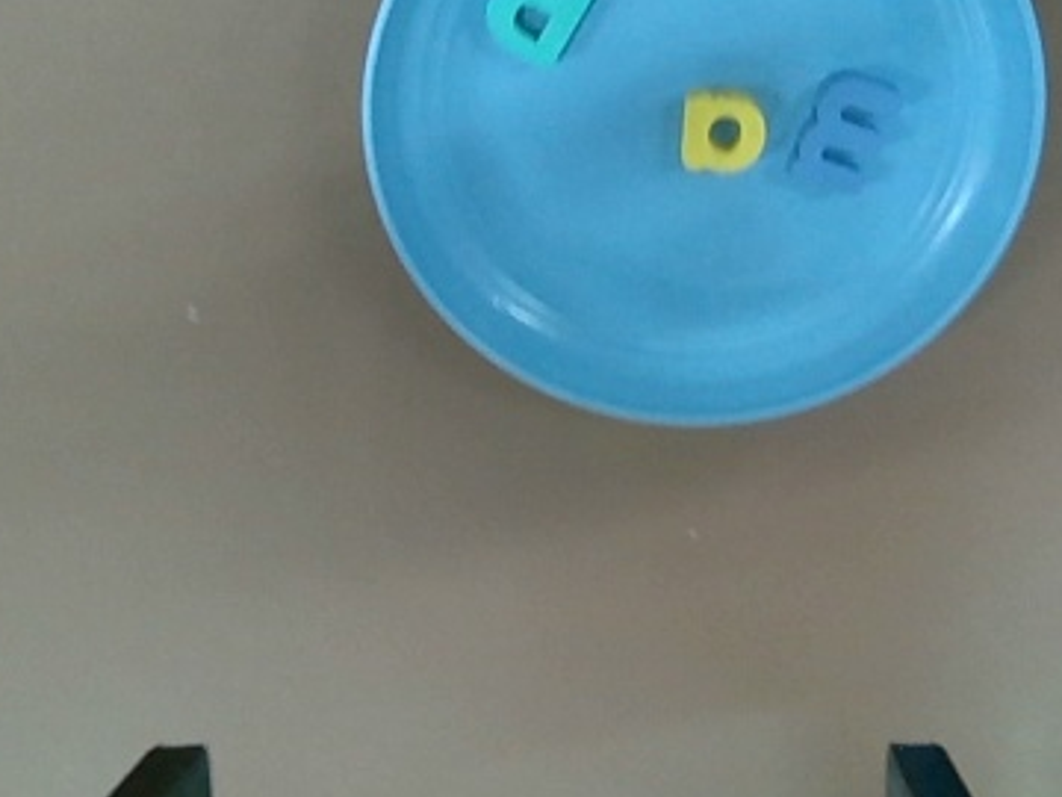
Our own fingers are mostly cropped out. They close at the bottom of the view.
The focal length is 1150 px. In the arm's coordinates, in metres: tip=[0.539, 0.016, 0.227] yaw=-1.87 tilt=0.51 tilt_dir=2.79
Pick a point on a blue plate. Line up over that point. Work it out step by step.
Blue plate: pixel (559, 264)
Going straight down, the gripper lands at: (608, 133)
Gap right in the image ~ -0.017 m
Gap up in the image ~ -0.043 m
Image right, in the arm's axes = (cos(yaw), sin(yaw)) = (cos(-1.87), sin(-1.87)) = (-0.295, -0.956)
Image up, in the arm's axes = (-sin(yaw), cos(yaw)) = (0.956, -0.295)
Move = gap right * image right + gap up * image up = -0.017 * (-0.295, -0.956) + (-0.043) * (0.956, -0.295) = (-0.036, 0.029) m
Target = tip + move = (0.539, 0.016) + (-0.036, 0.029) = (0.503, 0.045) m
Distance to move = sqrt((-0.036)**2 + 0.029**2) = 0.046 m
Already lined up (within 0.02 m)? 0.046 >= 0.02, so no
